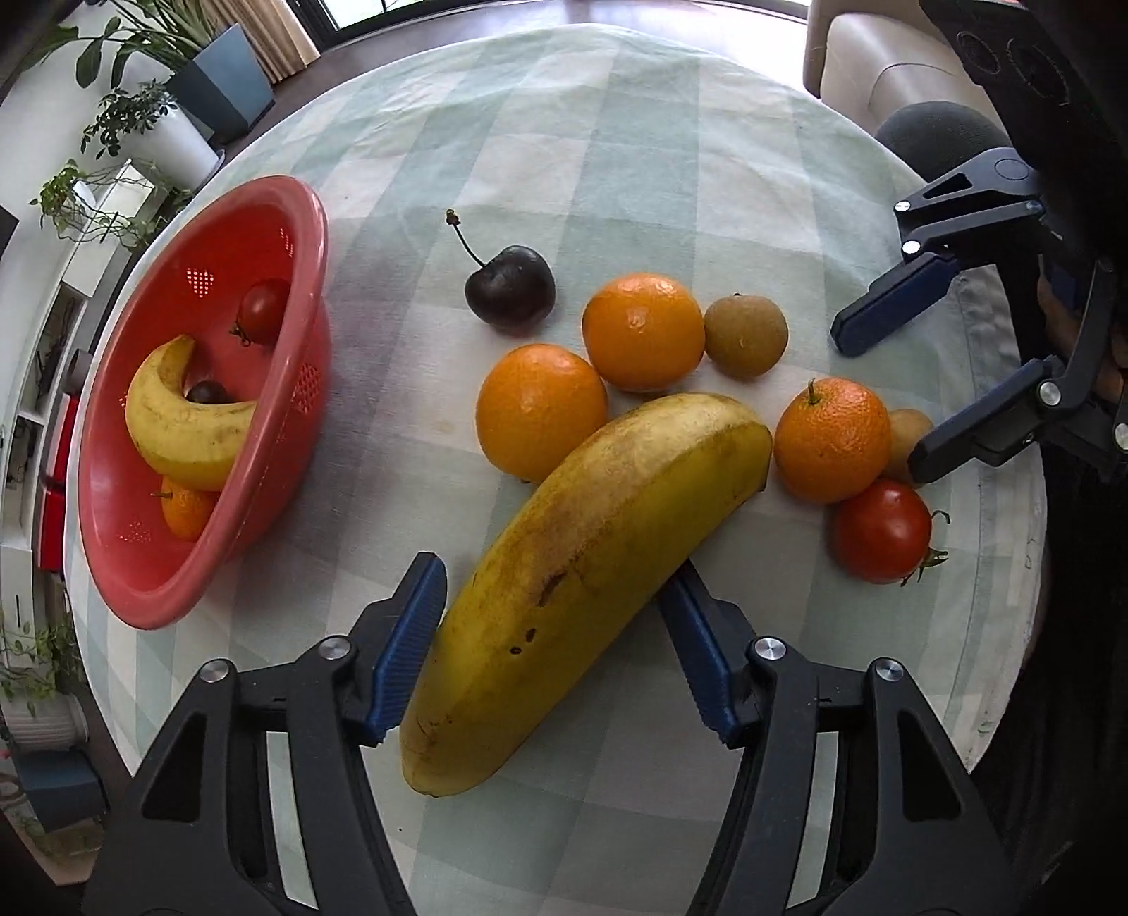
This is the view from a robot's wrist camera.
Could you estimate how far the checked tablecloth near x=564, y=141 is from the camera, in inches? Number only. 6.9
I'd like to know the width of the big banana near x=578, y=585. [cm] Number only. 3.7
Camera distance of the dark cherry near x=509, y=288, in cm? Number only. 13.6
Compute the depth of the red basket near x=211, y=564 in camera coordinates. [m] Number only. 0.090
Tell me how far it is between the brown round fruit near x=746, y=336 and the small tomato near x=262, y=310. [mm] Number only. 190
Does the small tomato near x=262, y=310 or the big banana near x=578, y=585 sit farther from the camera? small tomato
